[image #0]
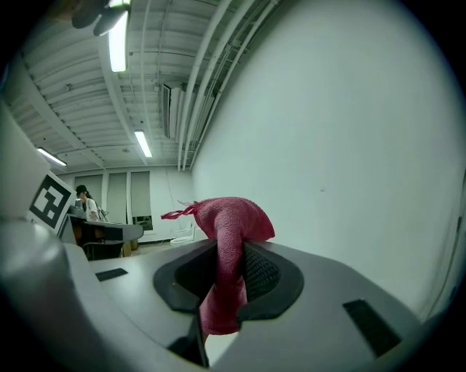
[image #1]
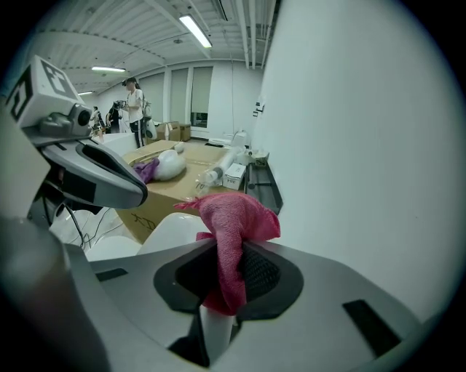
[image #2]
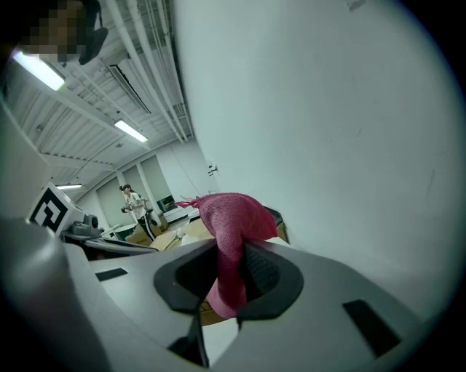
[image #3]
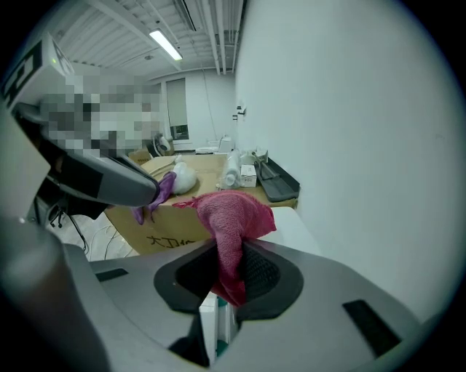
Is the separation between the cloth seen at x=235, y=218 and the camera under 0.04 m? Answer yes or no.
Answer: no
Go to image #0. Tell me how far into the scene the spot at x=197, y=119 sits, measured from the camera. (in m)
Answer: 1.80 m
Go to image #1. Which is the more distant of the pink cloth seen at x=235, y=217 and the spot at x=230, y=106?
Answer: the spot at x=230, y=106
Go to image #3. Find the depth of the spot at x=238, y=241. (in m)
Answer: 0.09 m
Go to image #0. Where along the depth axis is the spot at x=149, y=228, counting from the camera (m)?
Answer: 3.05 m
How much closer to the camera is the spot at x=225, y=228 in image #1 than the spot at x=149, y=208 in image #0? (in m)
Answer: 3.10 m
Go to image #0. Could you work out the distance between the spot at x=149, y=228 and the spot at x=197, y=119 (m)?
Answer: 3.67 m
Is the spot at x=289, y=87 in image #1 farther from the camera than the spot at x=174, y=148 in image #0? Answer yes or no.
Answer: no
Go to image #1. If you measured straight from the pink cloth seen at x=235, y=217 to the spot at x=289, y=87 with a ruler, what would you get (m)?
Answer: 0.50 m
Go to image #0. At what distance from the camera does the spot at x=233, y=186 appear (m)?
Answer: 1.28 m
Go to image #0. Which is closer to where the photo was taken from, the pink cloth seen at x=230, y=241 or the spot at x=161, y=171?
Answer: the pink cloth seen at x=230, y=241
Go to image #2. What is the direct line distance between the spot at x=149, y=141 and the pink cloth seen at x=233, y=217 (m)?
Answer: 4.09 m
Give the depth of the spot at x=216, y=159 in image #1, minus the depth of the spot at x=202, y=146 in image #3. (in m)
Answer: -3.00 m
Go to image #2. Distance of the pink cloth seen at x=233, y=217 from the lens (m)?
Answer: 0.10 m
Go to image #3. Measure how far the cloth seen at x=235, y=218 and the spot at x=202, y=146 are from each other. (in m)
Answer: 3.86 m
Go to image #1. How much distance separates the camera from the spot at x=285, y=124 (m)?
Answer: 0.33 m
